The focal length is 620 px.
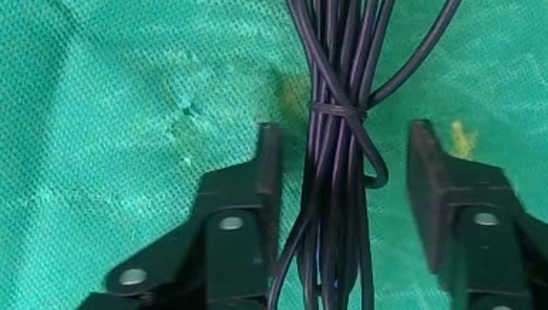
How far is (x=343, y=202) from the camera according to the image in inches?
6.31

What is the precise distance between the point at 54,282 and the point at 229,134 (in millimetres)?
60

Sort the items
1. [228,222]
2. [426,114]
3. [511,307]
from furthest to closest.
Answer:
1. [426,114]
2. [228,222]
3. [511,307]

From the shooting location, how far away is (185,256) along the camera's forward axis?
112 mm

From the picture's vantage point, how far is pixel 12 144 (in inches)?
6.07

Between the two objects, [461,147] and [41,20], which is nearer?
[41,20]

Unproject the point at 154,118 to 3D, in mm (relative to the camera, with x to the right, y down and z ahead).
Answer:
(-30, -9, 160)

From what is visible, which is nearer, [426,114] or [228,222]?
[228,222]

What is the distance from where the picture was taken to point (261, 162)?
0.139 m

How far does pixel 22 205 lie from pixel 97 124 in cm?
2.8

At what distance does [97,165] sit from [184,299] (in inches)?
2.49

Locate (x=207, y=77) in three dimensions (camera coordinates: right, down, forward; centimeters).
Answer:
(-1.7, -2.0, 16.1)

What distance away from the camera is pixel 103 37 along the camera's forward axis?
0.500ft

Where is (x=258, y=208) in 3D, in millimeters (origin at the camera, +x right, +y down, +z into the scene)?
(-3, 10, 122)

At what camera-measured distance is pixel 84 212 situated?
16.3 cm

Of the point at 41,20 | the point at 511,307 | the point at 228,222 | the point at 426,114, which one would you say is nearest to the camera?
the point at 511,307

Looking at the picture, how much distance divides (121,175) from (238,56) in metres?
0.043

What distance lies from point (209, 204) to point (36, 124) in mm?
57

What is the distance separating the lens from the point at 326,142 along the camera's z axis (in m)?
0.155

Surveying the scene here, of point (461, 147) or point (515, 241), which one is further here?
point (461, 147)

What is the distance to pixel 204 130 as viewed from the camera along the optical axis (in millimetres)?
164

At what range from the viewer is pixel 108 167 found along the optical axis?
161 millimetres
